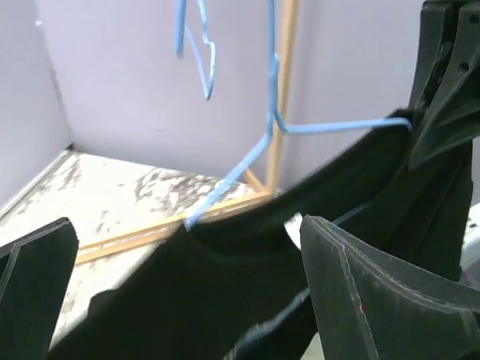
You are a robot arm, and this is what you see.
**Question:** Given the gripper's current pointing direction, how far ahead of the fingertips is the t-shirt at x=213, y=318 (millimetres)? Number only.
**Answer:** 24

**Question:** how far left-right is the t-shirt at x=213, y=318 relative to the hand
Answer in millimetres. Number only. Positive means right.
**Answer:** +12

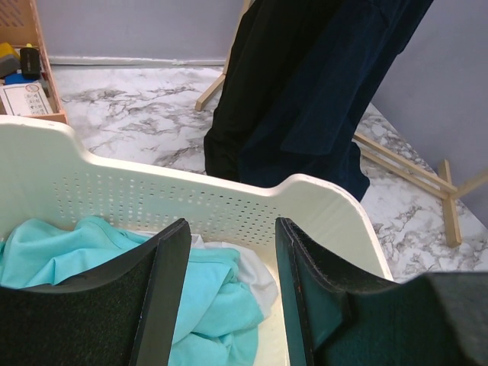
**Question:** Given the gripper's current pointing direction, how far ahead of the fingertips is the navy cloth at x=303, y=135 (millimetres)? Number only.
**Answer:** 221

**Question:** how far left-right is the navy cloth at x=303, y=135 relative to the hand
Answer in millimetres. Number only. Positive means right.
**Answer:** +84

